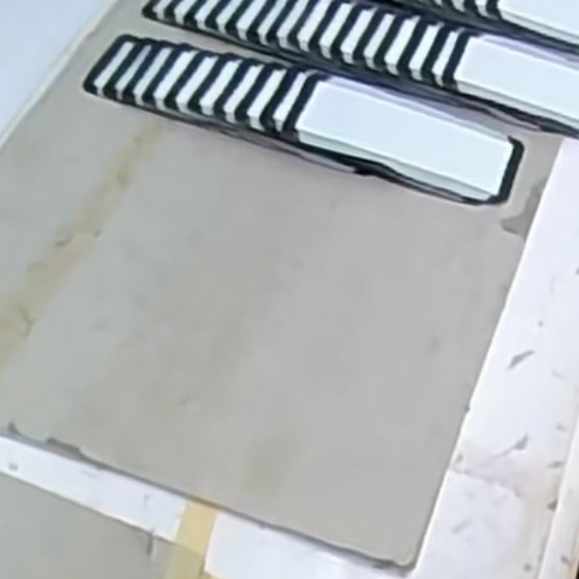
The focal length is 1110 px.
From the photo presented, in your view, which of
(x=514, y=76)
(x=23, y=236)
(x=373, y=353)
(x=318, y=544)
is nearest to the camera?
(x=318, y=544)

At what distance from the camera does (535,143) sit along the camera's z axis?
2.585 feet

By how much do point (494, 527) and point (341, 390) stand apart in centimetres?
12.1

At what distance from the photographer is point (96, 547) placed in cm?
60.5

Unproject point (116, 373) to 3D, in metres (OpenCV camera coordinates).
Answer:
(-0.102, 0.050, 0.671)

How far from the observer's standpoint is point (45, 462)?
0.638 metres

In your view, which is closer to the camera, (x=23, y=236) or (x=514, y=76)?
(x=23, y=236)

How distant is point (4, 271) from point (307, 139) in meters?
0.224

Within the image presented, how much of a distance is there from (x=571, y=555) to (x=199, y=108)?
16.17 inches

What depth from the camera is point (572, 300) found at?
27.63 inches

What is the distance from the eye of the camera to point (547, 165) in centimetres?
77.3

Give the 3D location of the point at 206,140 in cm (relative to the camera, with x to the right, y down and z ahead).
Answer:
(-5.9, -10.7, 80.1)

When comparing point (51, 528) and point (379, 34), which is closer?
point (51, 528)

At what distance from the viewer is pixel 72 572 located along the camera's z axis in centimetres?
59.8

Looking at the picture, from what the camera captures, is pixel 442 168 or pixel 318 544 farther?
pixel 442 168

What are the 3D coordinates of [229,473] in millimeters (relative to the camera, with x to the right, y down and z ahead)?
(-33, 102, 627)

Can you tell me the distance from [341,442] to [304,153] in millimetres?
233

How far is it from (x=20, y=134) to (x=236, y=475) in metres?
0.319

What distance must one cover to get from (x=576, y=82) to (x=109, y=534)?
475mm

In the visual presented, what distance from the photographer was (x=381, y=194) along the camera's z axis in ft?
2.502

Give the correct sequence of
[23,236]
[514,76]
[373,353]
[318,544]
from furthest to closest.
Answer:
[514,76] > [23,236] > [373,353] > [318,544]

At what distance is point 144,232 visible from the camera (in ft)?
2.447

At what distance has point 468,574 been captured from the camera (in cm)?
58.8
